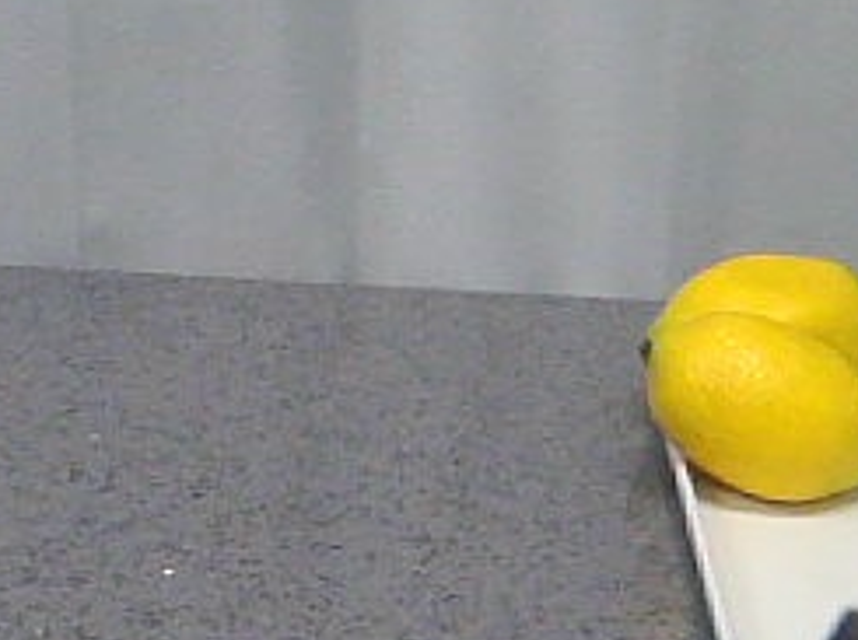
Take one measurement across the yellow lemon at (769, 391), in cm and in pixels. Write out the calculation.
True size ≈ 5.3 cm
Edge pixels: (725, 481), (798, 334)
Size in the image = √((798 − 725)² + (481 − 334)²) = 164 px
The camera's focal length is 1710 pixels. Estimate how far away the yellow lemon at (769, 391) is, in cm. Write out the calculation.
Distance from the camera = focal length × true size / size in the image = 1710 × 5.3 / 164 = 55.3 cm
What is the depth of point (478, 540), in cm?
54.5
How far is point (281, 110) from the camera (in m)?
0.734
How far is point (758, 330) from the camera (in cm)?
55.7
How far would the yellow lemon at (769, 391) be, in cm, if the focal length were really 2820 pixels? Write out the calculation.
Distance from the camera = focal length × true size / size in the image = 2820 × 5.3 / 164 = 91.1 cm
